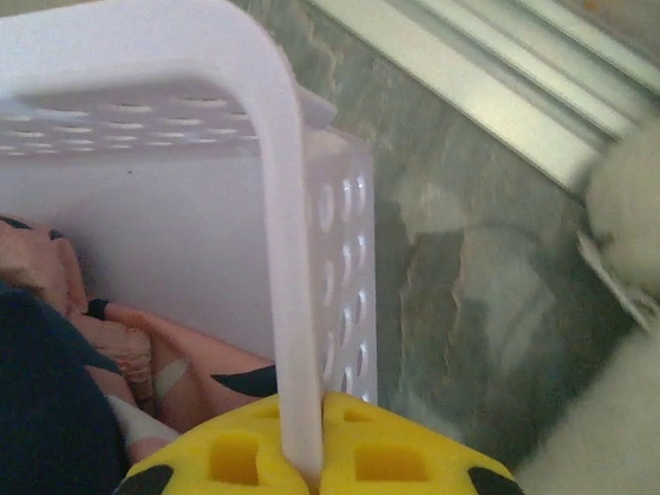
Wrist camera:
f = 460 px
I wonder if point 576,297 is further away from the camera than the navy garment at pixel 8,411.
Yes
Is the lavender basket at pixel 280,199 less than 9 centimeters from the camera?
Yes
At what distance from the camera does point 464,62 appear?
20.0 centimeters
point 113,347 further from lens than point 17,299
Yes
